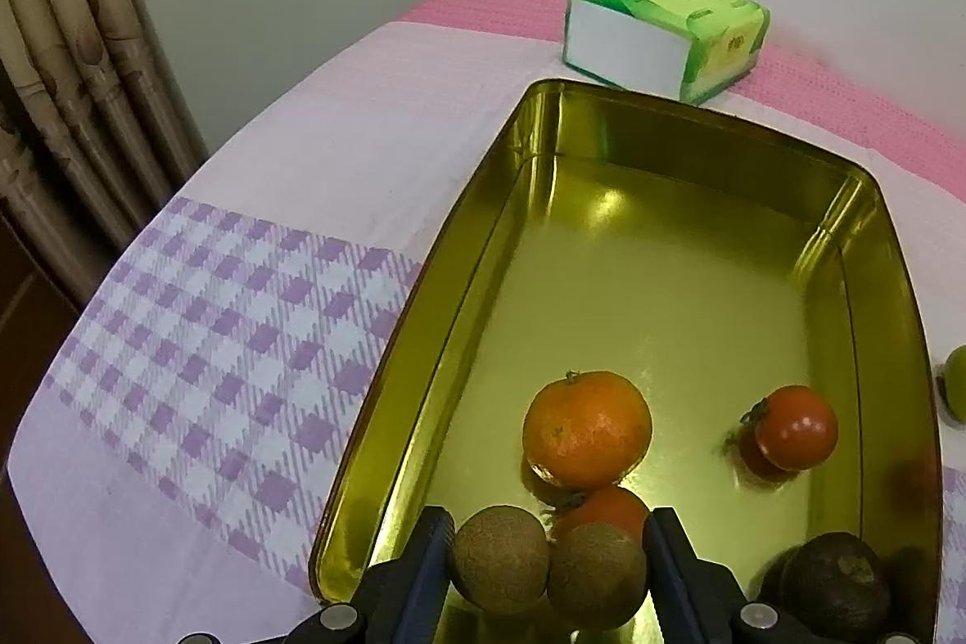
Query: In a mirror-image copy of this picture, where would the dark round fruit at (832, 583) be relative to the large orange at (586, 430): right or left?
Result: left
Query: Told to pick the object farther right in the photo, which should the robot choose: the dark round fruit at (832, 583) or the large orange at (586, 430)?
Result: the dark round fruit
Query: If the image is covered over from the bottom upward, is the red tomato at (796, 427) hidden before the dark round fruit at (832, 583)?
Result: no
